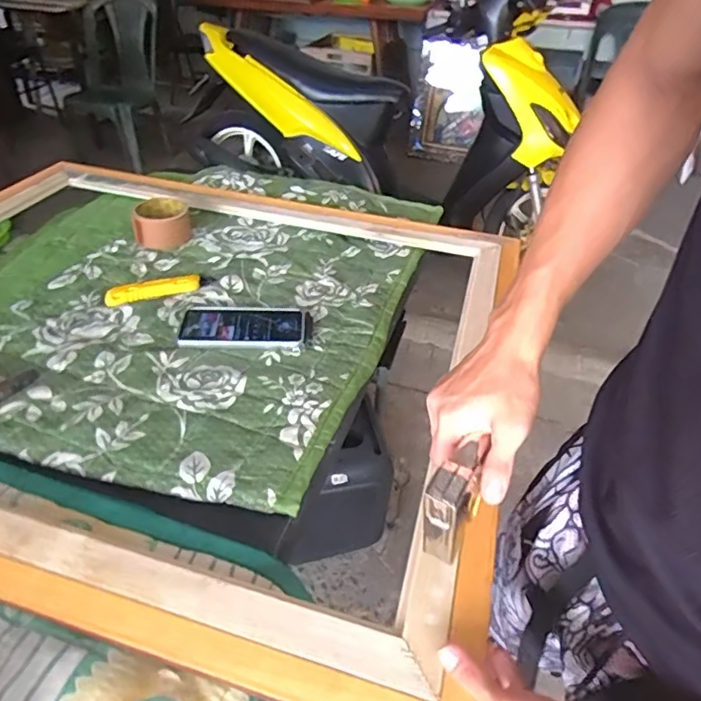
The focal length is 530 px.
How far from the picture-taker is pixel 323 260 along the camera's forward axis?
2.807 feet

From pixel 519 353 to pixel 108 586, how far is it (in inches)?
14.32

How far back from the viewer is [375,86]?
201.2cm

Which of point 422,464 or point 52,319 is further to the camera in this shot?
point 422,464

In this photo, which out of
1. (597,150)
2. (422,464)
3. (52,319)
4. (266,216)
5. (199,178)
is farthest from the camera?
(422,464)

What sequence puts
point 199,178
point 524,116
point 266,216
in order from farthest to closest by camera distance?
point 524,116
point 199,178
point 266,216

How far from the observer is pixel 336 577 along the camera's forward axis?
1258 millimetres

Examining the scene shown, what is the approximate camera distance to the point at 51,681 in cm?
37.2

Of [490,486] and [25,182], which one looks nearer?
[490,486]

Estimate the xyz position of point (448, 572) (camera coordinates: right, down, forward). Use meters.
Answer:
(0.079, 0.179, 0.433)

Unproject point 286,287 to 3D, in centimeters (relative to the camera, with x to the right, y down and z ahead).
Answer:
(-9.5, -9.4, 79.0)

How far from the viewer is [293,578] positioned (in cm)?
45.9

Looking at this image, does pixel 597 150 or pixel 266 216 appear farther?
pixel 266 216

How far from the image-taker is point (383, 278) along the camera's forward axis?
2.737ft

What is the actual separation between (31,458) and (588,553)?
0.519 m

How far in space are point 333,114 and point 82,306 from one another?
1.485 m

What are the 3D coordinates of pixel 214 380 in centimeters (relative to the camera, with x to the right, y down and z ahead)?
(-15.8, 3.5, 62.1)

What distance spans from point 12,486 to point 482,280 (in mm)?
629

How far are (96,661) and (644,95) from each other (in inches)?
21.55

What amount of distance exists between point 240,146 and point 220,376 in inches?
79.09

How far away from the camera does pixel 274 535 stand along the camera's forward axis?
1.612 ft

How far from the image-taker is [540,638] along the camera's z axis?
1.498 ft

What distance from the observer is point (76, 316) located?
28.06 inches
